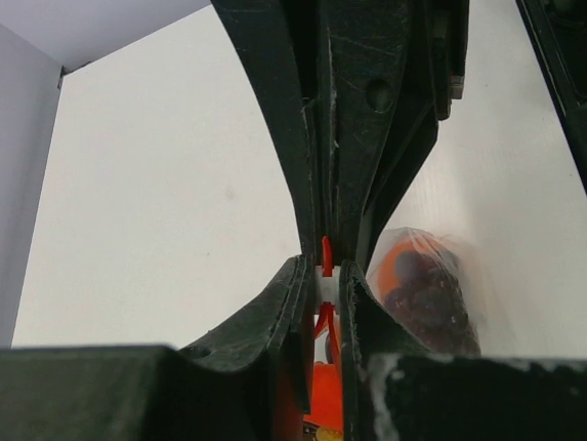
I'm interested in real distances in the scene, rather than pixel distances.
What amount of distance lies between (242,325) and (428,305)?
11.70 inches

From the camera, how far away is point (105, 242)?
0.606m

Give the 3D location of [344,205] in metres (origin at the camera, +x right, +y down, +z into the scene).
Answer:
(0.017, -0.005, 0.143)

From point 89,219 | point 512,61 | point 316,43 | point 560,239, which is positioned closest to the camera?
point 316,43

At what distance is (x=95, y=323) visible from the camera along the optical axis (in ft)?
1.849

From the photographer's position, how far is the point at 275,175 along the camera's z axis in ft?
1.656

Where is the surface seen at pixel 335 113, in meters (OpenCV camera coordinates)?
(0.012, -0.031, 0.127)

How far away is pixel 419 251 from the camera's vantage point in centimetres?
38.0

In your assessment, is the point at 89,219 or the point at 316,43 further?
the point at 89,219

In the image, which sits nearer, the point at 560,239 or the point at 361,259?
the point at 361,259

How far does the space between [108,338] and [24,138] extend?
40.5cm

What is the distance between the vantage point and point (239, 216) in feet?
1.672

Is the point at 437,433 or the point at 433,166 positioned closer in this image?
the point at 437,433

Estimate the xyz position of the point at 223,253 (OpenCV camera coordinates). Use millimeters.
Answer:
(-75, 37, 502)

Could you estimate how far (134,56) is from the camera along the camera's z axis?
72.4 centimetres

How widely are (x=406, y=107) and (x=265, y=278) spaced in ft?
1.100

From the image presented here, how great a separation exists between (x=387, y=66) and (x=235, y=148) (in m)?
0.448

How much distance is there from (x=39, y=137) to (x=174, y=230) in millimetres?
390

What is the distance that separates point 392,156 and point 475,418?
0.420 ft

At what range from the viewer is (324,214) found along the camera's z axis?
152 millimetres

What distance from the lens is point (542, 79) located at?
38.8 centimetres

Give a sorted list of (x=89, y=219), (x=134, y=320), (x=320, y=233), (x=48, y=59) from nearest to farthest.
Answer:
(x=320, y=233), (x=134, y=320), (x=89, y=219), (x=48, y=59)

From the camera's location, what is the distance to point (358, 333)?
0.271ft
